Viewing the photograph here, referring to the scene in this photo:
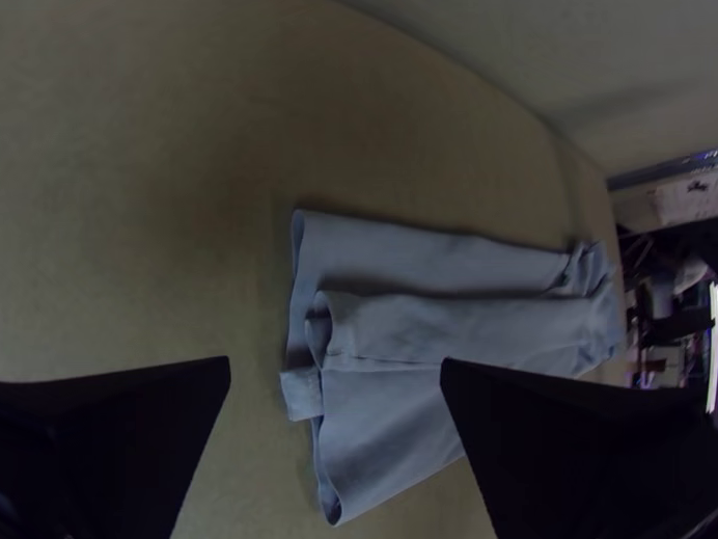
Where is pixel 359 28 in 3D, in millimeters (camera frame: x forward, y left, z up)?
(274, -4, 220)

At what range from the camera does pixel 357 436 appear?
0.21m

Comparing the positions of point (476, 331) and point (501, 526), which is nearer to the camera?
point (501, 526)

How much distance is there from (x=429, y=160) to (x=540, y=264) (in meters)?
0.20

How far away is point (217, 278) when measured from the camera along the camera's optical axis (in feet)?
0.58

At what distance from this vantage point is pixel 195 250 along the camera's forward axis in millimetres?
171

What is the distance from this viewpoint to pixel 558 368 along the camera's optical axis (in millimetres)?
417

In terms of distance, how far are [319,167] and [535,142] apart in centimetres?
43.2

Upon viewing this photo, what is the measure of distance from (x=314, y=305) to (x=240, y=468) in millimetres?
105

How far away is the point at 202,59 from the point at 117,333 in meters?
0.17

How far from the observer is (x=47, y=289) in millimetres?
122

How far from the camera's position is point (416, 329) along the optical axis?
240 millimetres

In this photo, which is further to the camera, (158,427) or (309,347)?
(309,347)

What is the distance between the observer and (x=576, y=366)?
0.45m

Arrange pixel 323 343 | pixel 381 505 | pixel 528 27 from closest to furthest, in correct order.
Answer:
1. pixel 323 343
2. pixel 381 505
3. pixel 528 27

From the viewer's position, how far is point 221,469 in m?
0.16

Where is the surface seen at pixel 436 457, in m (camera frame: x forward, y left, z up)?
(0.257, -0.064, -0.151)

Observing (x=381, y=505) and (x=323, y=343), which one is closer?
(x=323, y=343)

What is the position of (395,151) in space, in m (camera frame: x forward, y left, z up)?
(0.272, -0.030, 0.093)

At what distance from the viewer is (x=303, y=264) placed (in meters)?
0.20

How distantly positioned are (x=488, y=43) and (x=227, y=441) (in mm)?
476

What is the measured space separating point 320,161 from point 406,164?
0.08 m

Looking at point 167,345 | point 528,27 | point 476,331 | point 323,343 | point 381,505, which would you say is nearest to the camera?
point 167,345
